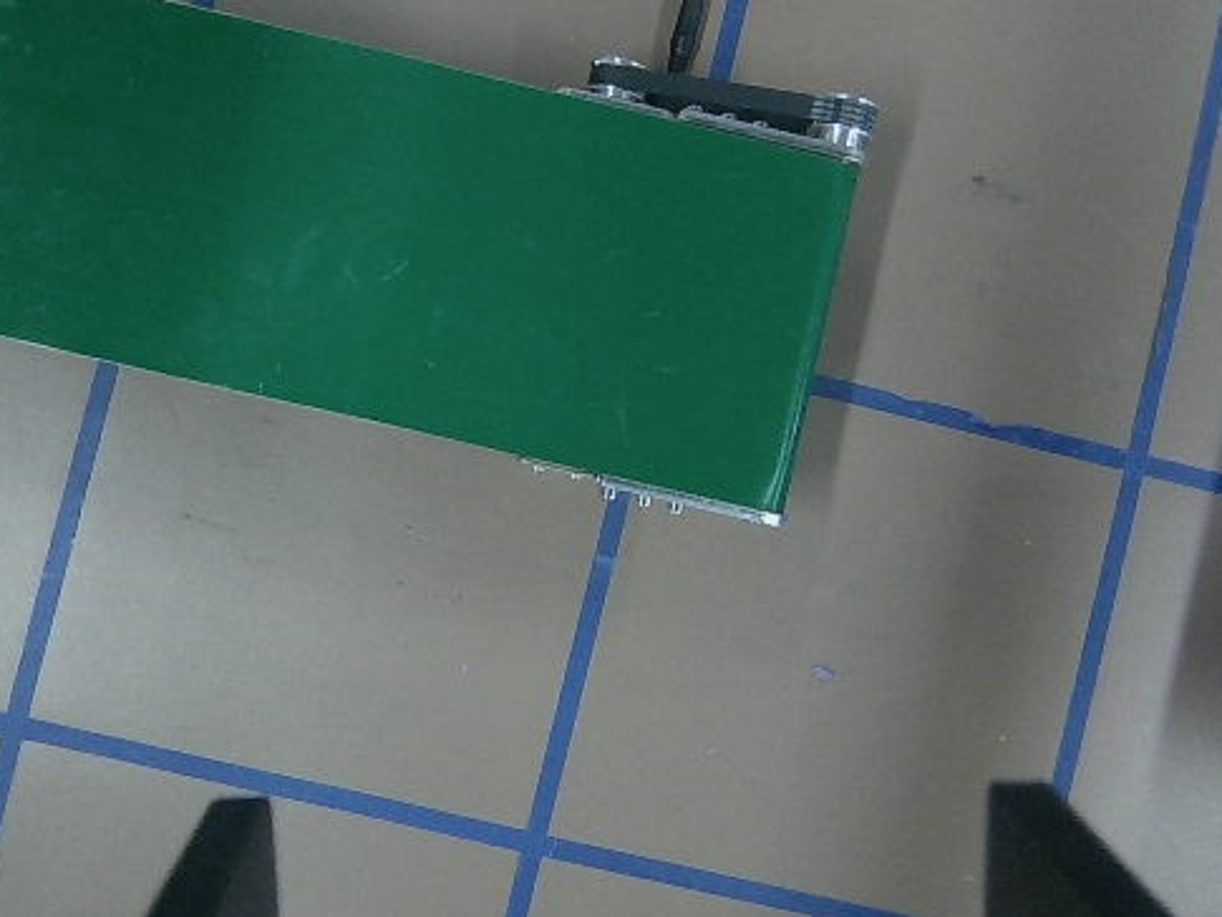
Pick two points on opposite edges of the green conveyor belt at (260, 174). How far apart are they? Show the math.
True size ≈ 14.4 cm
Endpoints: (212, 381), (293, 33)
Apparent size = sqrt((293 - 212)^2 + (381 - 33)^2) = 357 px
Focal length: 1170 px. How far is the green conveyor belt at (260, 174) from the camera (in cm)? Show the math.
Depth = focal length * true size / apparent size = 1170 * 14.4 / 357 = 47.2 cm
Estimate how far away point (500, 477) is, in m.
0.543
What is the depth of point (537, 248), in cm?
47.1
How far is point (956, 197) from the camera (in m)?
0.556
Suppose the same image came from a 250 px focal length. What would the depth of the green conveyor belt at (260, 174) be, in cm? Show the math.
Depth = focal length * true size / apparent size = 250 * 14.4 / 357 = 10.1 cm
